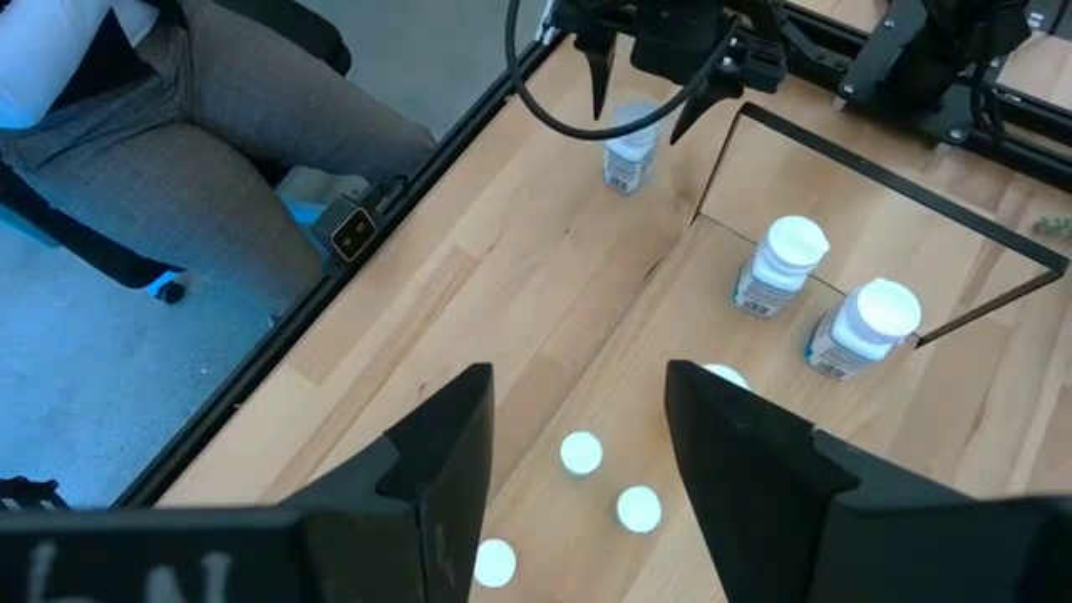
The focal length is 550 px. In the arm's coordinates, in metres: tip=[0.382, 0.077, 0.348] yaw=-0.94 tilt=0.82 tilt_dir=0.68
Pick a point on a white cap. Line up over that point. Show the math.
White cap: at (582, 449)
Spot straight below the gripper: (569, 518)
Offset right in the image ≈ 0.008 m
Offset up in the image ≈ 0.036 m
Image right, in the arm's axes = (cos(yaw), sin(yaw)) = (cos(-0.94), sin(-0.94)) = (0.590, -0.808)
Image up, in the arm's axes = (-sin(yaw), cos(yaw)) = (0.808, 0.590)
Move = offset right · image right + offset up · image up = 0.008 · (0.590, -0.808) + 0.036 · (0.808, 0.590) = (0.034, 0.015) m
New position = tip + move = (0.382, 0.077) + (0.034, 0.015) = (0.416, 0.092) m
Distance to move = √(0.034² + 0.015²) = 0.037 m
Already lined up (within 0.02 m)? 0.037 ≥ 0.02, so no
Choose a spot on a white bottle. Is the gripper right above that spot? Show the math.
White bottle: at (794, 245)
Spot straight below the gripper: (569, 518)
Offset right in the image ≈ 0.154 m
Offset up in the image ≈ 0.165 m
Image right, in the arm's axes = (cos(yaw), sin(yaw)) = (cos(-0.94), sin(-0.94)) = (0.590, -0.808)
Image up, in the arm's axes = (-sin(yaw), cos(yaw)) = (0.808, 0.590)
Move = offset right · image right + offset up · image up = 0.154 · (0.590, -0.808) + 0.165 · (0.808, 0.590) = (0.224, -0.027) m
New position = tip + move = (0.382, 0.077) + (0.224, -0.027) = (0.606, 0.050) m
Distance to move = √(0.224² + (-0.027)²) = 0.226 m
Lined up (within 0.02 m)? 0.226 ≥ 0.02, so no
